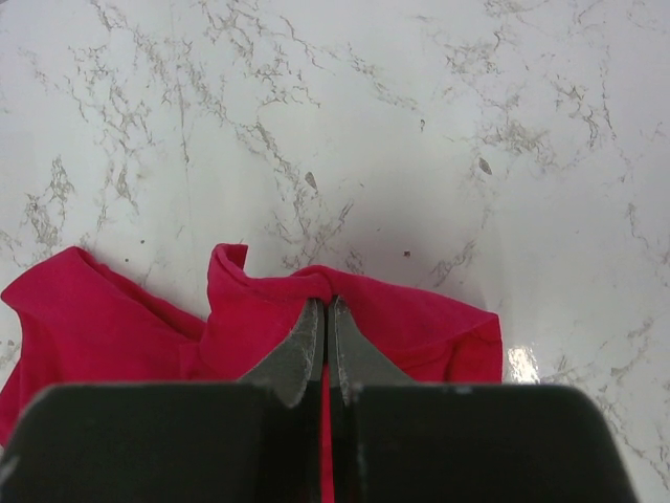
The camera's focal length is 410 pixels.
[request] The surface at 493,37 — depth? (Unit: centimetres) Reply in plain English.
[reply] The surface at 493,37 has a depth from the camera of 29.3cm.
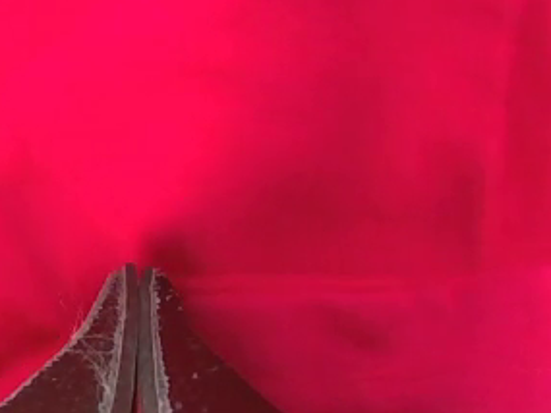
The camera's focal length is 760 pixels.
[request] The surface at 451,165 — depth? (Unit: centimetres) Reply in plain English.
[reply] The surface at 451,165 has a depth from the camera of 14.6cm.
